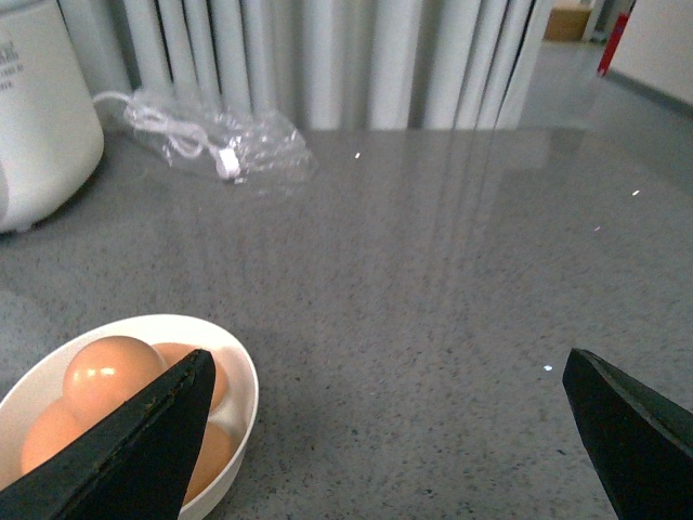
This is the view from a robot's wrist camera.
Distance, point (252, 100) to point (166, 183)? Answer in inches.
Somewhere around 7.2 in.
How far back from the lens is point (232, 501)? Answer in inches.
It's roughly 8.4 in from the lens.
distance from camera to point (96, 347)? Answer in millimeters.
The camera is 176 mm from point (96, 347).
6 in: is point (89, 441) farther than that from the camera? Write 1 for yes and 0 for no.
0
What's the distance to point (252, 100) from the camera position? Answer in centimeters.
56.6 cm from the camera.
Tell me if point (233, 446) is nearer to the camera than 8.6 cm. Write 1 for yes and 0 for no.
0
